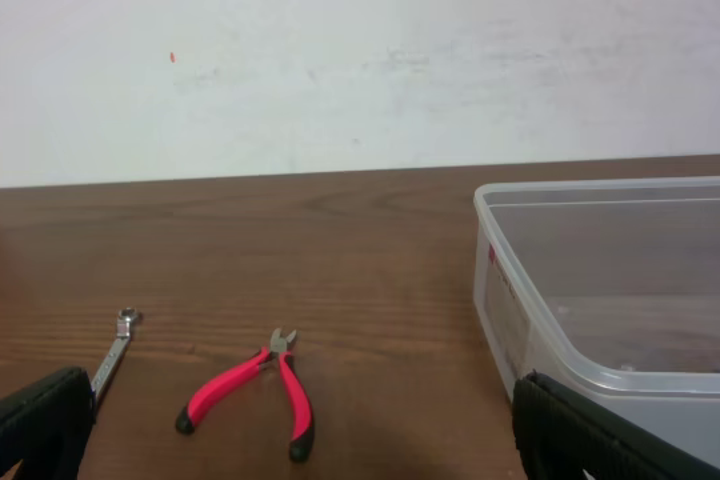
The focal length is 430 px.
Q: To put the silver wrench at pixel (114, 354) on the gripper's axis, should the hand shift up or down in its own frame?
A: To aim directly at the silver wrench at pixel (114, 354), the end effector must shift, in its own frame, down.
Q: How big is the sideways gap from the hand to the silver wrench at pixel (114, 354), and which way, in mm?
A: For the silver wrench at pixel (114, 354): 146 mm left.
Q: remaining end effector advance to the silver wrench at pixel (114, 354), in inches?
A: 7.4 in more.
